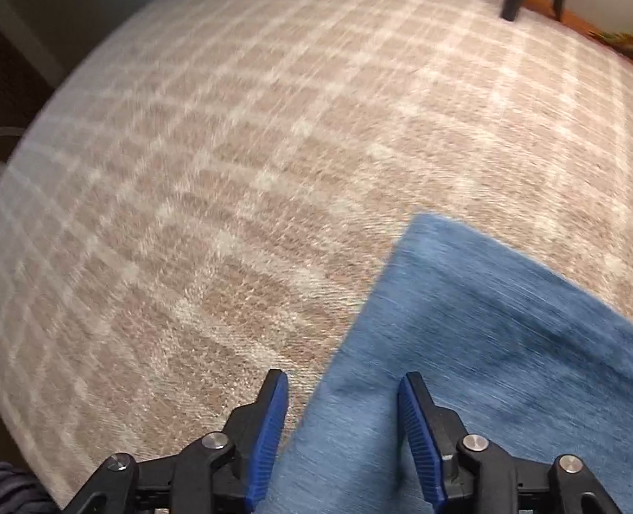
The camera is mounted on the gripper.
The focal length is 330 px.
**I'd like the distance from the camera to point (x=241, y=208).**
around 0.165 meters

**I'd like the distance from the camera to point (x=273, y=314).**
around 0.145 meters

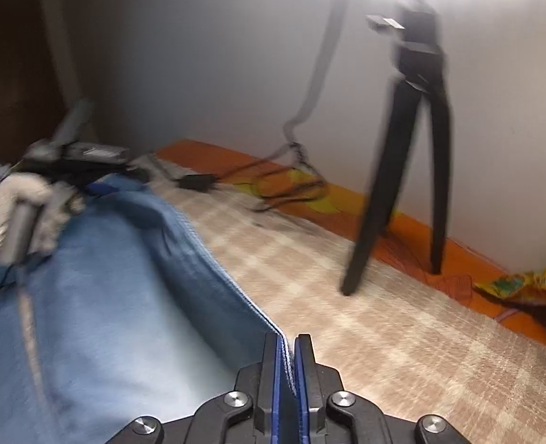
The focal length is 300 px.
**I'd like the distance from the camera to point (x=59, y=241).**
around 0.269 meters

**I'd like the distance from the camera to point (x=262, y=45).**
around 0.348 meters

